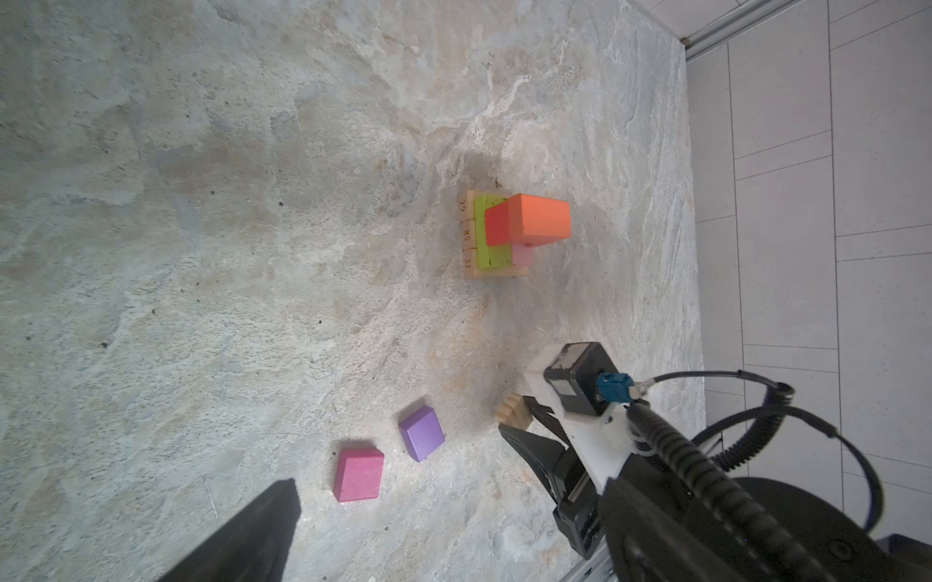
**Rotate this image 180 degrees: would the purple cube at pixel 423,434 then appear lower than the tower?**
no

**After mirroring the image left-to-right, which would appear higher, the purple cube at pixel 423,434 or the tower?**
the tower

